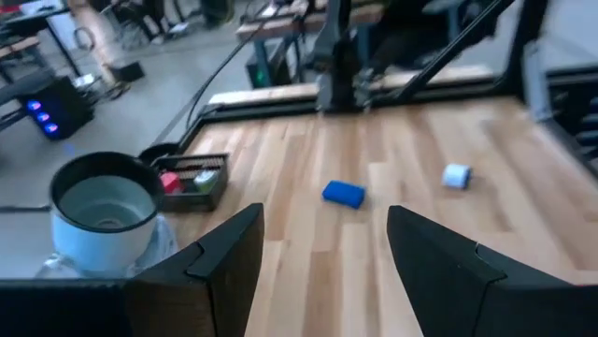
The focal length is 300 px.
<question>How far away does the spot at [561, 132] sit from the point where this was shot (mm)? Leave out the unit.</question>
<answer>523</answer>
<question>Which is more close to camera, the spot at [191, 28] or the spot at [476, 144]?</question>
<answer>spot at [476, 144]</answer>
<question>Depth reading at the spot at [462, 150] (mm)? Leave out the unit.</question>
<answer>537</answer>
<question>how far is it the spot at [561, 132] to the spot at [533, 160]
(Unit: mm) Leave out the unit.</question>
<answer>100</answer>
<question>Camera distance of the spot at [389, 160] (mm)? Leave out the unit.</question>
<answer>548</answer>
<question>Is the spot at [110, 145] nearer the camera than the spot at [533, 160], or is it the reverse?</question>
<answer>spot at [533, 160]</answer>
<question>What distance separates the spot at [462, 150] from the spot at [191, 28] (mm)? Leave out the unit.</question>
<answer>5837</answer>
